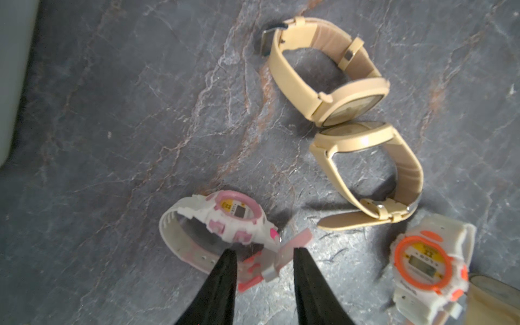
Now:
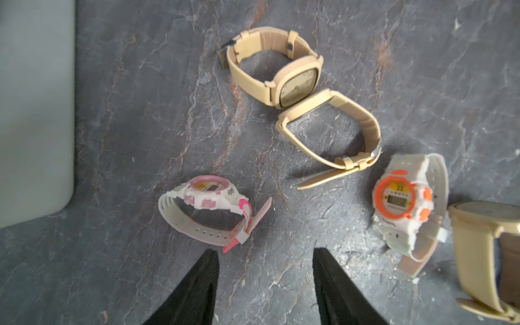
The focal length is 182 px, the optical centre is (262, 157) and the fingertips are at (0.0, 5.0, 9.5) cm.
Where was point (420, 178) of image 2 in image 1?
[458, 252]
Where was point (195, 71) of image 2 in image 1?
[220, 44]
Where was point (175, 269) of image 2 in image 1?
[140, 287]
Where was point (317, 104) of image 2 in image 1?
[378, 141]
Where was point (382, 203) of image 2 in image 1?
[402, 262]
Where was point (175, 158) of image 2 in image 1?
[169, 149]
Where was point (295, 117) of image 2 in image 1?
[348, 149]
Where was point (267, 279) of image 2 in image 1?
[254, 318]
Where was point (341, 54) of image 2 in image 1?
[395, 82]
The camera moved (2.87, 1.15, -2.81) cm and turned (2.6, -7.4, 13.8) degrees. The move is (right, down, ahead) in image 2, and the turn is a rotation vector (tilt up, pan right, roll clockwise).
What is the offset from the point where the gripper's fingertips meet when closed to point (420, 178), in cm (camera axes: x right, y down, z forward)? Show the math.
Match in image 1: (458, 252)
Lens distortion: small
Without the rotation = (458, 252) rotated by (-2.6, 7.4, -13.8) degrees = (546, 218)
Disparity in x = 546 - 420 = 126 px
Pixels from centre = 546 - 262 = 284 px
Depth = (focal length * move right - pixels from centre * move ahead) / disparity = (182 * 2.87 - 284 * (-2.81)) / 126 = (522.34 - (-798.04)) / 126 = 1320.38 / 126 = 10.5 cm
Right of the camera = (x - centre x) * depth / focal length = (420 - 262) * 10.5 / 182 = 9.1 cm
Down from the camera = (y - centre y) * depth / focal length = (178 - 157) * 10.5 / 182 = 1.2 cm
Offset = (right, down, depth) - fingertips = (9.1, 1.2, 10.5) - (0.0, 5.0, 9.5) = (9.1, -3.8, 1.0) cm
Would closing now pinch that exact spot? no
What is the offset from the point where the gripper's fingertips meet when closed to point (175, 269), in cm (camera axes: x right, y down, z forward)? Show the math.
Match in image 1: (140, 287)
Lens distortion: small
Without the rotation = (140, 287) rotated by (-2.6, 7.4, -13.8) degrees = (201, 313)
Disparity in y = 313 - 269 = 44 px
Pixels from centre = 313 - 157 = 156 px
Depth = (focal length * move down - pixels from centre * move ahead) / disparity = (182 * 1.15 - 156 * (-2.81)) / 44 = (209.3 - (-438.36)) / 44 = 647.66 / 44 = 14.7 cm
Right of the camera ≈ -7.0 cm
Down from the camera ≈ 8.4 cm
Offset = (right, down, depth) - fingertips = (-7.0, 8.4, 14.7) - (0.0, 5.0, 9.5) = (-7.0, 3.4, 5.2) cm
Would closing now pinch that exact spot? no
